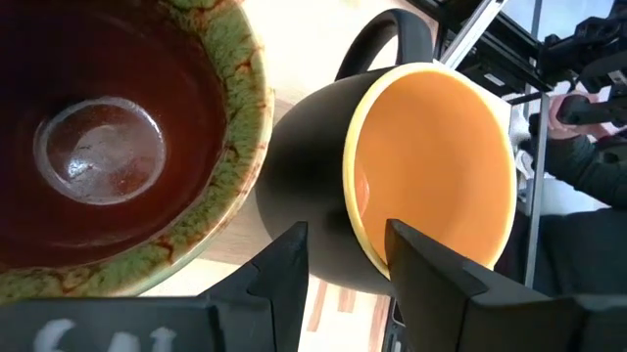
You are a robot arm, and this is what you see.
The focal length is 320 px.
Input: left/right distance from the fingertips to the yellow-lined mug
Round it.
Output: right 3 cm
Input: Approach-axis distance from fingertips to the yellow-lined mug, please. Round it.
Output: about 9 cm
